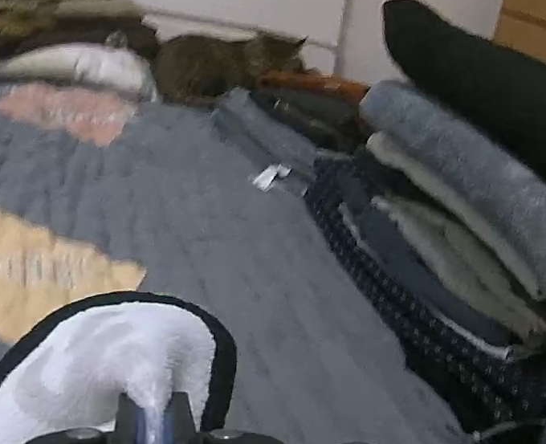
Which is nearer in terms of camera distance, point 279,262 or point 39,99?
point 279,262

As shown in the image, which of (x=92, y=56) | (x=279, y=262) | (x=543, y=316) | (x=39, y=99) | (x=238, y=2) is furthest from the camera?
(x=238, y=2)

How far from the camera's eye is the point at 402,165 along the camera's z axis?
2.028ft

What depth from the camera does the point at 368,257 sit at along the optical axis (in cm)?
64.9

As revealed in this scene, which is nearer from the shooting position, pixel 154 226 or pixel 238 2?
pixel 154 226

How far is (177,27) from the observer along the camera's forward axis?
1.37 m

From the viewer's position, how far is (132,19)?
122.6cm

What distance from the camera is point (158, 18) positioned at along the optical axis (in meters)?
1.35

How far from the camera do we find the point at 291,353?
499 mm

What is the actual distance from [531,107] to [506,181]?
74 millimetres

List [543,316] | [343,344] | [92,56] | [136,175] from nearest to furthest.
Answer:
[543,316] → [343,344] → [136,175] → [92,56]

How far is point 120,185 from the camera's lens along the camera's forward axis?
730mm

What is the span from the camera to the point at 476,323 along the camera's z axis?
0.50 meters

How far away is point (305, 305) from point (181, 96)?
2.218ft

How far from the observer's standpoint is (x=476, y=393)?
1.512 feet

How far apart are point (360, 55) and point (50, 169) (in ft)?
3.73

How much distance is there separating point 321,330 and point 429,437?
15.0cm

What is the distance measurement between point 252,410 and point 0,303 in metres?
0.23

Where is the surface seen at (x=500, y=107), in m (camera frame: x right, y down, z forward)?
(0.201, -0.099, 0.485)

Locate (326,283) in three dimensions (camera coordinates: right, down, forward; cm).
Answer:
(5.8, 6.5, 63.3)

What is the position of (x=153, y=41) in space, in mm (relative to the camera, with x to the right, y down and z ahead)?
(-253, -404, 1261)

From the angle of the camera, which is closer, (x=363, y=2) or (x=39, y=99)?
(x=39, y=99)

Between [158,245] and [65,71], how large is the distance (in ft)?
1.95
